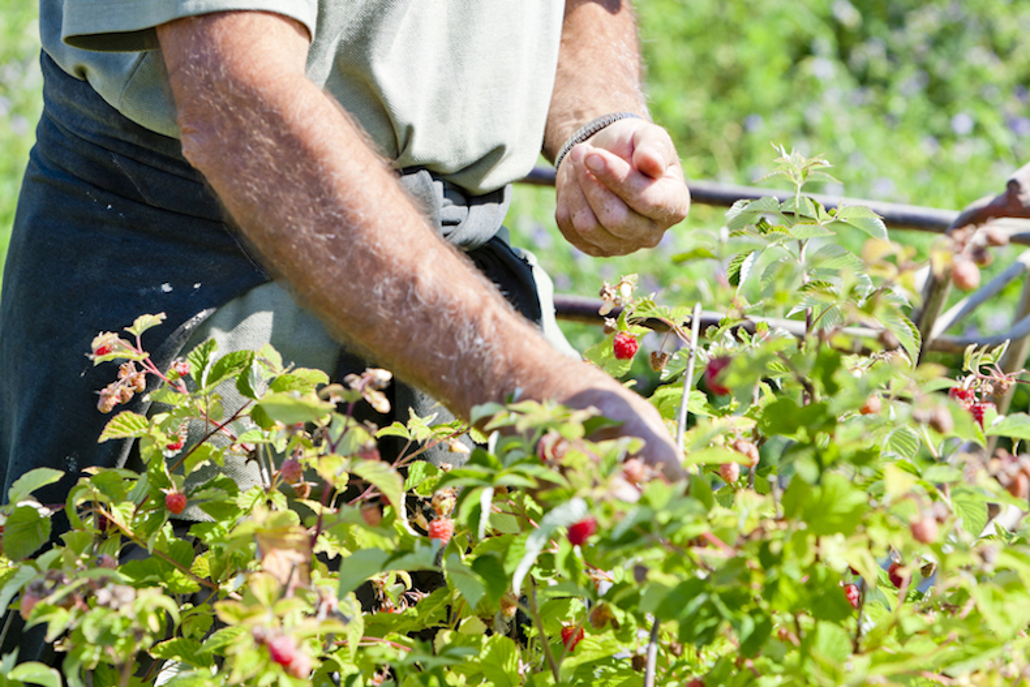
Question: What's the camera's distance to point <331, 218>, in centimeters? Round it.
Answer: Maybe 80 centimeters.

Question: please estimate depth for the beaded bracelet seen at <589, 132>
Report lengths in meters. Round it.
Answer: Roughly 1.09 meters from the viewpoint.

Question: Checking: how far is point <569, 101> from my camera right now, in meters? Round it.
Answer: Its depth is about 1.15 meters.

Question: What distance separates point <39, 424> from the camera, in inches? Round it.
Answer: 38 inches or so.

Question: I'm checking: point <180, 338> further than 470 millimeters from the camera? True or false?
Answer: True.

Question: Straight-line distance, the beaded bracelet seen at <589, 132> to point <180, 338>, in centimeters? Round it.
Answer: Around 33 centimeters, point to point.

